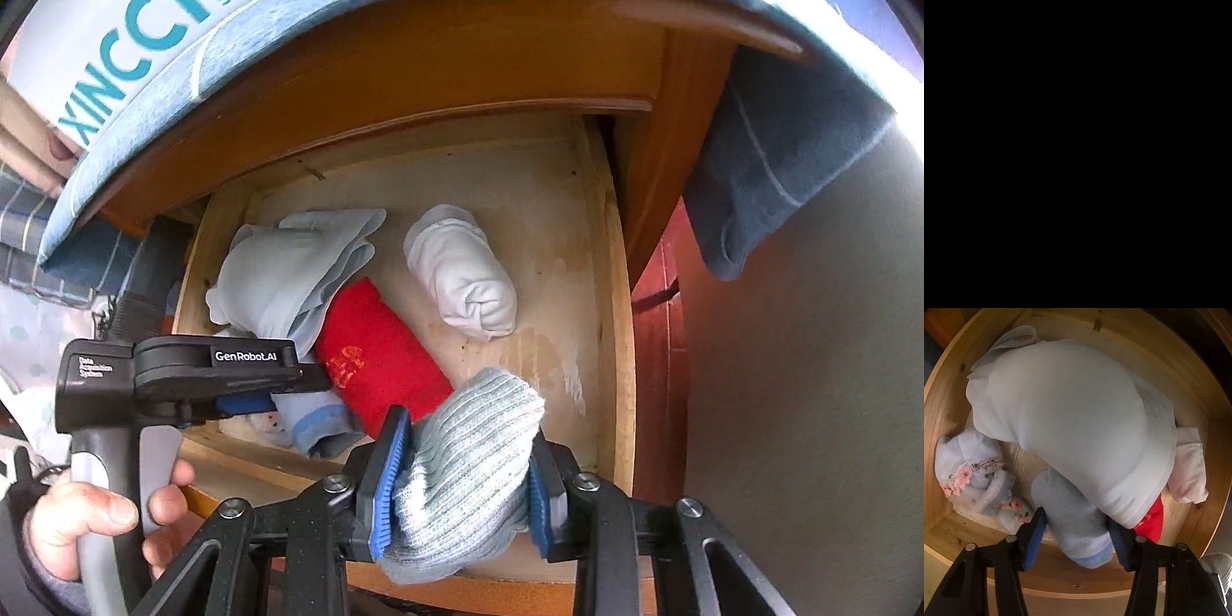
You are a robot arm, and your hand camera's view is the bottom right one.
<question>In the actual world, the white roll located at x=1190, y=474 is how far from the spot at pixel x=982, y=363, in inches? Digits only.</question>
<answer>8.8</answer>
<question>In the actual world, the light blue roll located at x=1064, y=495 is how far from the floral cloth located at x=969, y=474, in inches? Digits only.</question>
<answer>2.8</answer>
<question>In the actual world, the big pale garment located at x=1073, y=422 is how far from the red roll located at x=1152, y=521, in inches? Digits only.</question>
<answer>4.6</answer>
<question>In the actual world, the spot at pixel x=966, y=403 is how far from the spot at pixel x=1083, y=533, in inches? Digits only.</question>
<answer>6.1</answer>
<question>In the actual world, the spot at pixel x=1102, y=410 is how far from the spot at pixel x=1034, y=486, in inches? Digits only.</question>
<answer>3.2</answer>
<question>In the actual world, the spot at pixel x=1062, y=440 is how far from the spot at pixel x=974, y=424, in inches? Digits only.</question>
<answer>2.0</answer>
